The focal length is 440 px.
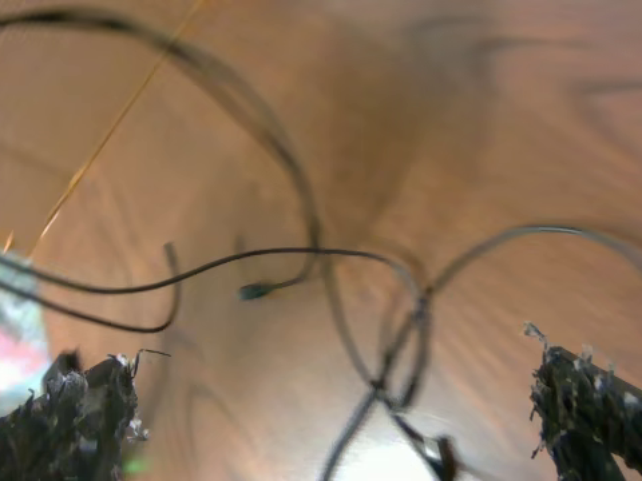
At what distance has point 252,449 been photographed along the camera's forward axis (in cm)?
41.8

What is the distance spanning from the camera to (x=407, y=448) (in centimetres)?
33.5

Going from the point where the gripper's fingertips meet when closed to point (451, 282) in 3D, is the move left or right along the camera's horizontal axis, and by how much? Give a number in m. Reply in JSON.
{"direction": "right", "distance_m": 0.107}

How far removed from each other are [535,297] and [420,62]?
0.271 m

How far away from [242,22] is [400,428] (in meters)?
0.644

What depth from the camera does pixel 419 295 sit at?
14.52 inches

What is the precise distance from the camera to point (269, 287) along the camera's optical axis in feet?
1.551

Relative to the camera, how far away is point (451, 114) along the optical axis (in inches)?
16.10

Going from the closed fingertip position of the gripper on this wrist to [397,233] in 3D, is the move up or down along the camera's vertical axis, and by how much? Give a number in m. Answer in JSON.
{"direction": "up", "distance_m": 0.041}

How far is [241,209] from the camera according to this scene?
54.5cm

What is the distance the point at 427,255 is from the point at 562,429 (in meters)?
0.296

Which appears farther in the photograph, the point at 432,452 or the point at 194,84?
the point at 194,84

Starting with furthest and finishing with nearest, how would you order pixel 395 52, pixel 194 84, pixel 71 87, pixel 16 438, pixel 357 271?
1. pixel 71 87
2. pixel 194 84
3. pixel 395 52
4. pixel 357 271
5. pixel 16 438

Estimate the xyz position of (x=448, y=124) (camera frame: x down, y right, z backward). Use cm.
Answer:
(-10.9, 12.0, -40.7)

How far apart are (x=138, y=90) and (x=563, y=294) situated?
2.739 ft

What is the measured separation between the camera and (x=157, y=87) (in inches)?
31.57

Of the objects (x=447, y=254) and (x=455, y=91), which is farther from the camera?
(x=455, y=91)

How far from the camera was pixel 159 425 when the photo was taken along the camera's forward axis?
0.505 metres

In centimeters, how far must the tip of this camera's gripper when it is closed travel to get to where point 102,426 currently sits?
4.7

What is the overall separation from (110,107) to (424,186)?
0.709 metres

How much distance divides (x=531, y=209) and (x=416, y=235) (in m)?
0.096

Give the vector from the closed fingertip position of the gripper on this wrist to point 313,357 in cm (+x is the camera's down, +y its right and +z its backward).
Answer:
(7.6, -0.7, -31.6)

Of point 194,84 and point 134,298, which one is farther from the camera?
point 194,84

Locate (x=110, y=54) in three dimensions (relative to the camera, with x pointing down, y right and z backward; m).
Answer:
(-0.346, -0.390, -0.796)

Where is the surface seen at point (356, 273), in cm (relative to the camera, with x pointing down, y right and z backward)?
(3.1, 3.4, -41.4)

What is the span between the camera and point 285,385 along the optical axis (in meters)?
0.420

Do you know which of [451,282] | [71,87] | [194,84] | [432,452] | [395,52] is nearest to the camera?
[432,452]
